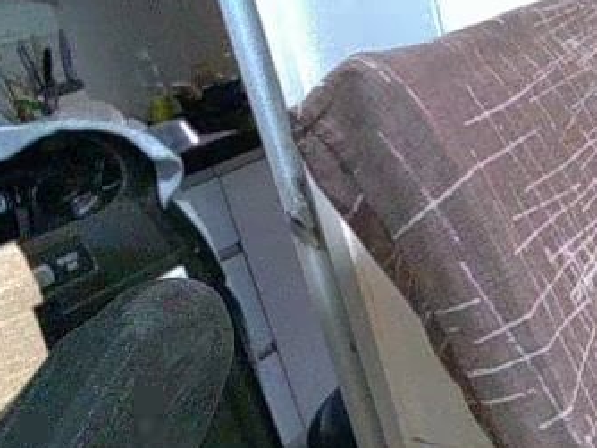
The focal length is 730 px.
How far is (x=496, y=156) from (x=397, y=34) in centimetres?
14.3

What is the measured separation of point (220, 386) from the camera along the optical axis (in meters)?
0.102

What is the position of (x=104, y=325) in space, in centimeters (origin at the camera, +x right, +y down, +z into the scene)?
(-2.1, 1.1, 8.0)

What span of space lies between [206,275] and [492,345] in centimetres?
28.7

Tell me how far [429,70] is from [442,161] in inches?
1.88

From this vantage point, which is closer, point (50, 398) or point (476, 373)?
point (50, 398)

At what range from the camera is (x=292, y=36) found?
0.485 meters

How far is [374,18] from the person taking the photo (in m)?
0.436

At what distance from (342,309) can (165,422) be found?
49.0cm

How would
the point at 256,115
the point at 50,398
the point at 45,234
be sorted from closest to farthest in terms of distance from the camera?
1. the point at 50,398
2. the point at 45,234
3. the point at 256,115

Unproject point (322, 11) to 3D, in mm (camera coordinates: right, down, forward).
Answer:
(16, -135, 464)

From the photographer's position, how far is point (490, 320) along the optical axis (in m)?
0.284

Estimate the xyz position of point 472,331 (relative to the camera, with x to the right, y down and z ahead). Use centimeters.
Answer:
(7.1, 4.5, 28.7)

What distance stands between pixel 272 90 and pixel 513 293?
0.273 metres

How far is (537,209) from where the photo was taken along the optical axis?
1.037ft

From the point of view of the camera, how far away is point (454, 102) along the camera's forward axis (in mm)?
311

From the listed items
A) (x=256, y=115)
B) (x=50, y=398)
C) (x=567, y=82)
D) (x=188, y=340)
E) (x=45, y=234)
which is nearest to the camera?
(x=50, y=398)

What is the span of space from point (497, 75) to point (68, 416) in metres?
0.314

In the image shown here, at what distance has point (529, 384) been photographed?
281 millimetres

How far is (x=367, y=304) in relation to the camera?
53.8cm

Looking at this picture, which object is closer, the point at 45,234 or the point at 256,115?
the point at 45,234

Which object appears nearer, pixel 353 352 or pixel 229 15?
pixel 229 15

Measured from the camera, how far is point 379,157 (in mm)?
296
